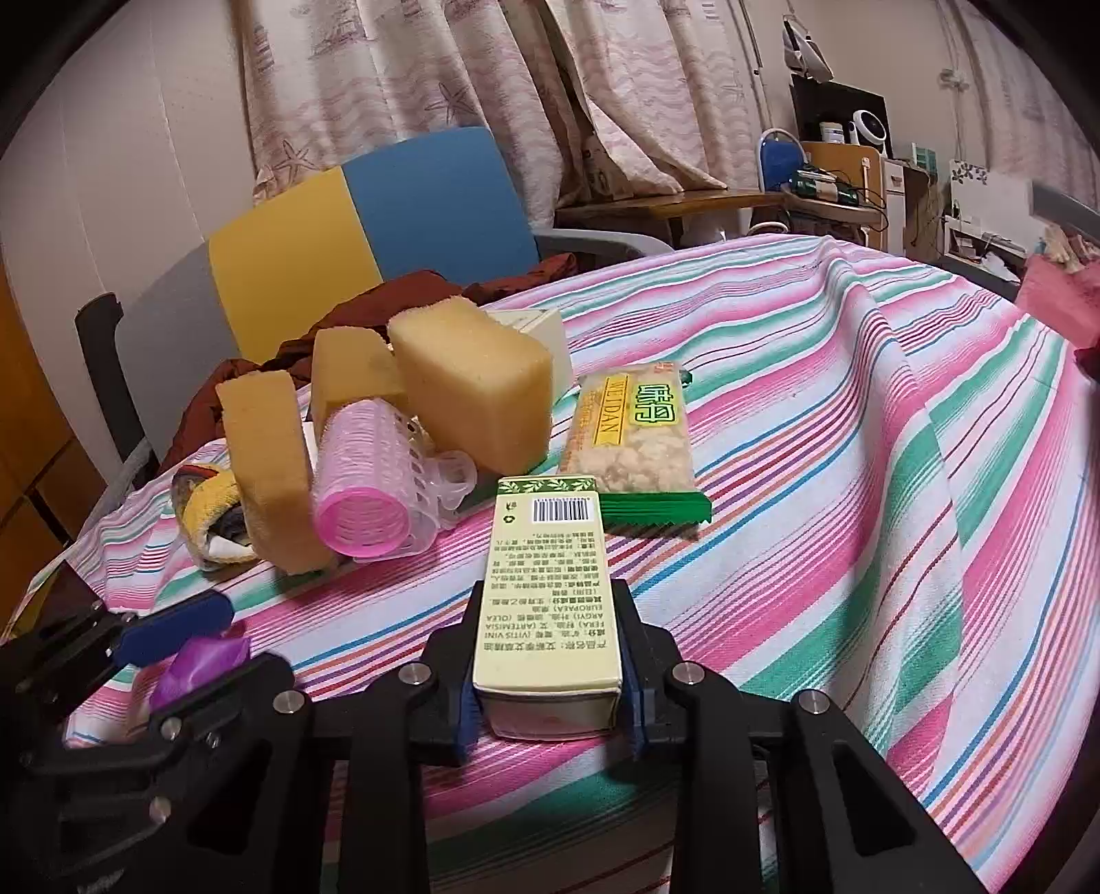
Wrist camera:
In this image, the depth of the table seen at (860, 426) is roughly 14.9 cm.
A grasp on the pale cream carton seen at (547, 606) requires a jaw opening of about 3.0 cm.
Of the pale cream carton seen at (547, 606) and the chair seen at (357, 205), the more distant from the viewpoint is the chair.
The distance of the chair seen at (357, 205) from the pale cream carton seen at (547, 606) is about 101.4 cm.
